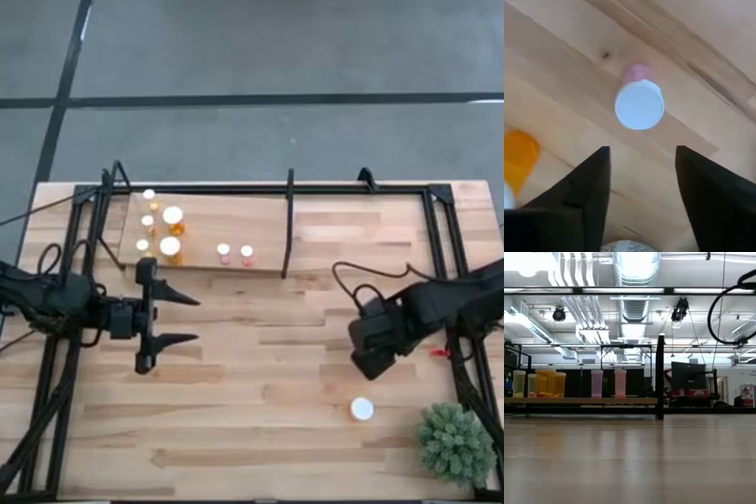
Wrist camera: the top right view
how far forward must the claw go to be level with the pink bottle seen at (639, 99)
Roughly 2.4 centimeters ahead of the tips.
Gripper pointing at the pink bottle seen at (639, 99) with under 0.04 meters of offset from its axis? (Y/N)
Y.
